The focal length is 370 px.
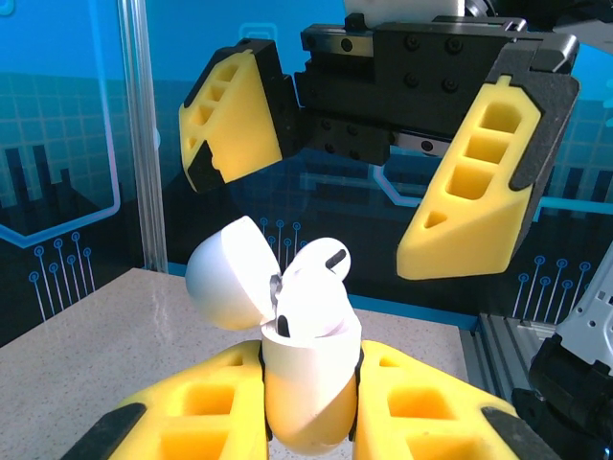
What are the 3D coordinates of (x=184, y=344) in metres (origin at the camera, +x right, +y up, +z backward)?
(-0.197, -0.186, -0.601)

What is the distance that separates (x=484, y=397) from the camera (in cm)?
6.9

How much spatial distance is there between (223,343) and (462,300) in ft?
1.51

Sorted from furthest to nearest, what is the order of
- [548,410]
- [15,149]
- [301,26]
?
[301,26], [15,149], [548,410]

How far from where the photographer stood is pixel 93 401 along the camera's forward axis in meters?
0.48

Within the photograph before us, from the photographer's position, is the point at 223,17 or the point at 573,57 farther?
the point at 223,17

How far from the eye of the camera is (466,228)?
10.2 cm

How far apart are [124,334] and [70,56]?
0.48m

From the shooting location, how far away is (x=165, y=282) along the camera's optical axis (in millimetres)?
792

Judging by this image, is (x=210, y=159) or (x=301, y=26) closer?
(x=210, y=159)

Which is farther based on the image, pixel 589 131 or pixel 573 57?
pixel 589 131

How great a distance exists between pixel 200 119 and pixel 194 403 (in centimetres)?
12.7

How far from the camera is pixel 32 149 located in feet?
1.92

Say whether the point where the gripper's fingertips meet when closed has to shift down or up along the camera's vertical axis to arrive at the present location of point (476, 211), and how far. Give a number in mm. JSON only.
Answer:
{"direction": "up", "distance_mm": 39}

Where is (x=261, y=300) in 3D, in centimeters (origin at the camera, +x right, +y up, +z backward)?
(-0.9, -1.5, -7.7)

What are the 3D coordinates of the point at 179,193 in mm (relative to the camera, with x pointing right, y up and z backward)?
(-285, 81, -836)

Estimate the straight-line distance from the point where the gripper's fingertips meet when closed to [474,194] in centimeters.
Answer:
6.8

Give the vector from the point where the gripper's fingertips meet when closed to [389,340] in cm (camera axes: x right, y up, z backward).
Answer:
(14.0, -15.5, -54.1)

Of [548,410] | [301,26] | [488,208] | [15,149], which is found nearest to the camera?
[488,208]

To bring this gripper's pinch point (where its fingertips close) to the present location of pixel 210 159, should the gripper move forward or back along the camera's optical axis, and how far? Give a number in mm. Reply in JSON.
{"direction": "forward", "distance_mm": 66}

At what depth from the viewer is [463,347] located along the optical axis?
64.2 centimetres

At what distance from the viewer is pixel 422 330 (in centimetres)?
66.6

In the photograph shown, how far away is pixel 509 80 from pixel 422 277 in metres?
0.07

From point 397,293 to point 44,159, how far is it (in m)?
0.68

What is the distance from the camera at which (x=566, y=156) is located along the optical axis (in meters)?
0.61

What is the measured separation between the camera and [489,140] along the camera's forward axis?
0.11 meters

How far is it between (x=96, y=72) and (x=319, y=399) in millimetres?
789
